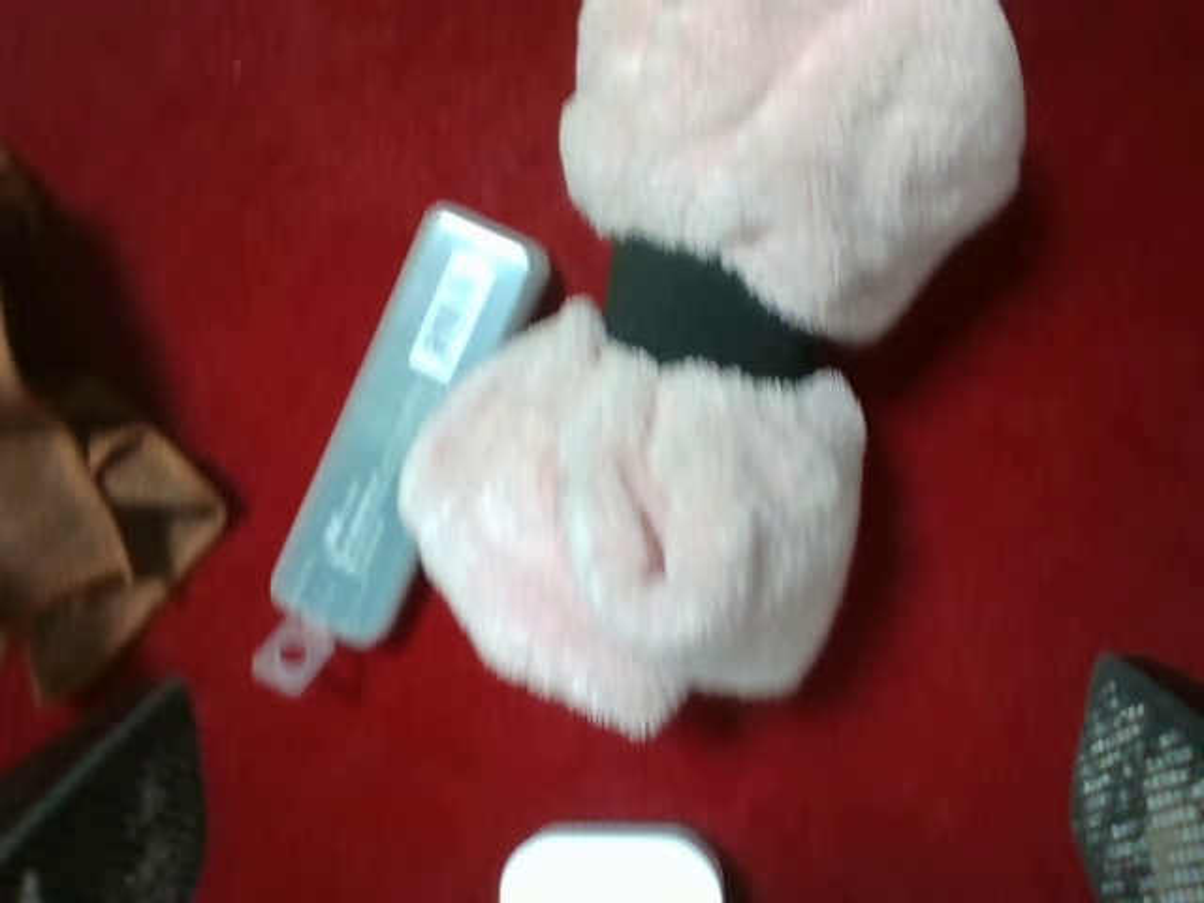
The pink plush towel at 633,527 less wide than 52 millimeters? no
